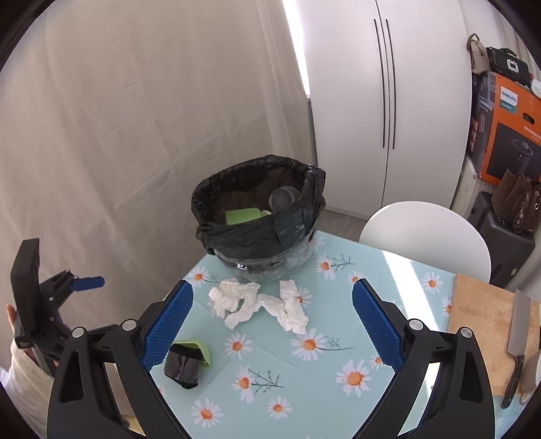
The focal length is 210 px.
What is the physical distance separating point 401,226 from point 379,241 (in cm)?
6.9

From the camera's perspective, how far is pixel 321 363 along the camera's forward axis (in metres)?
0.285

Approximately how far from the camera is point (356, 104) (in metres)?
0.986

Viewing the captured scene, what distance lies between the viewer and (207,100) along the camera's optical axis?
60.7cm

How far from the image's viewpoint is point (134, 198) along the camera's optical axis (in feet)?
1.675

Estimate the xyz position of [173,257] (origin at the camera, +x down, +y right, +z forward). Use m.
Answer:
(0.117, -0.343, 0.681)

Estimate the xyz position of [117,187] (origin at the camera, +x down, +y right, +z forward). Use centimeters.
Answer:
(-10.3, -42.3, 45.7)

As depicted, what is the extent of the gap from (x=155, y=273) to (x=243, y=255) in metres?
0.473

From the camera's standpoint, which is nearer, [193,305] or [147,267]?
[193,305]

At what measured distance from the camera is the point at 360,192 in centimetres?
137.1

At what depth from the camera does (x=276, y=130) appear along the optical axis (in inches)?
37.69

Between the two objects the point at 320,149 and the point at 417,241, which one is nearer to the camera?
the point at 417,241

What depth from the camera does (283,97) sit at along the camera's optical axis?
0.926 meters

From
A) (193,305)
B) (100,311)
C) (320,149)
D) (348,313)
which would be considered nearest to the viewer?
(348,313)

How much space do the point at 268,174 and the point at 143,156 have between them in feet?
1.214

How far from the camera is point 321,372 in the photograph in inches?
10.77

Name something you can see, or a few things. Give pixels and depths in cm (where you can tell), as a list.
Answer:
- light-blue daisy cloth [338,388]: 24.4 cm
- wooden cutting board [487,321]
- white chair [426,236]: 40.7 cm
- cleaver [516,344]
- black bag [260,213]

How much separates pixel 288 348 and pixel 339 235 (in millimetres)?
1239
